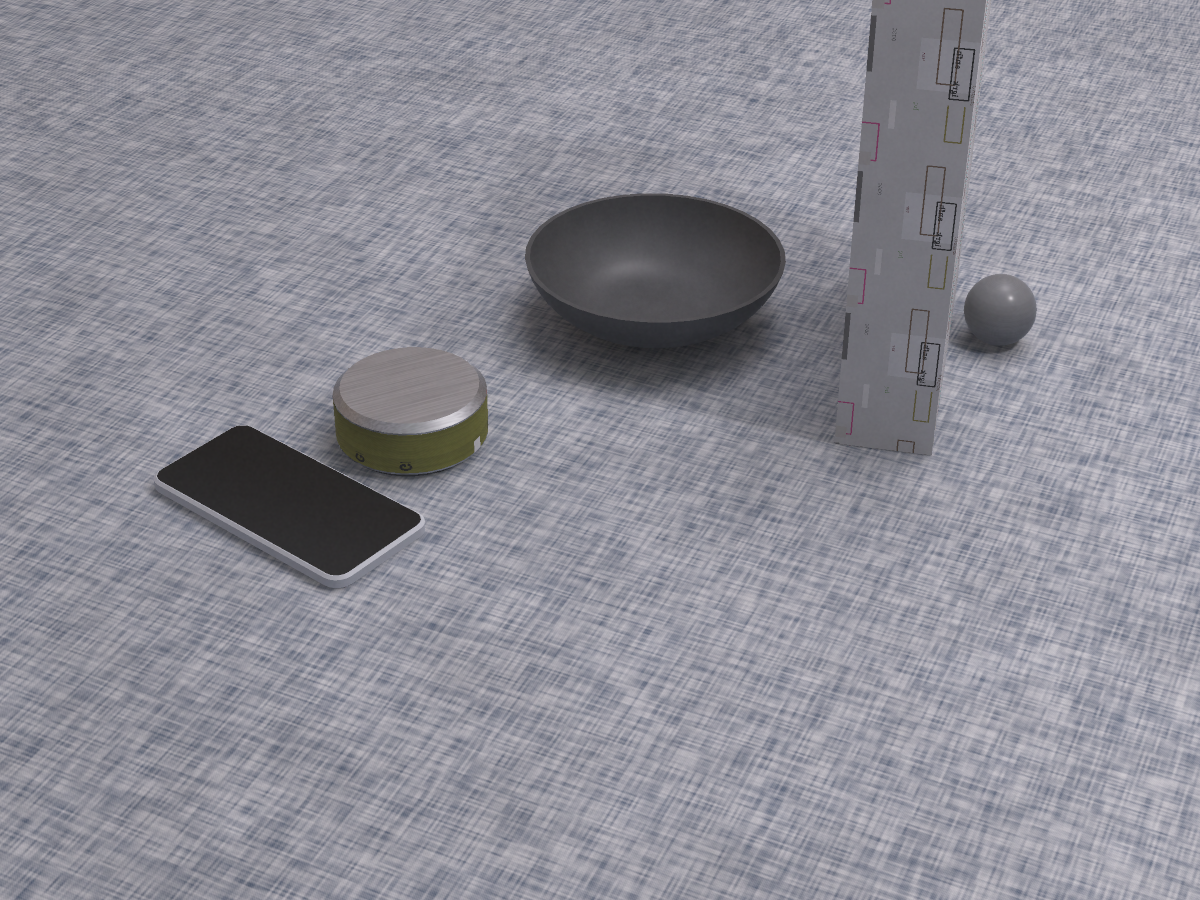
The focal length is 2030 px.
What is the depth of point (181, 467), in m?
1.10
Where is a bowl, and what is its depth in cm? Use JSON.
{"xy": [655, 268], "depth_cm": 128.3}
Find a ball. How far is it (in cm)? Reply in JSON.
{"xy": [1000, 309], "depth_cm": 119.3}
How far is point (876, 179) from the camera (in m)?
1.04
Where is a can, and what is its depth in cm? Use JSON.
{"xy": [410, 411], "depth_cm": 109.8}
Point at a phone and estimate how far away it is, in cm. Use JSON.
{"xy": [290, 505], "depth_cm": 107.3}
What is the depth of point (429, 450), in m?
1.10
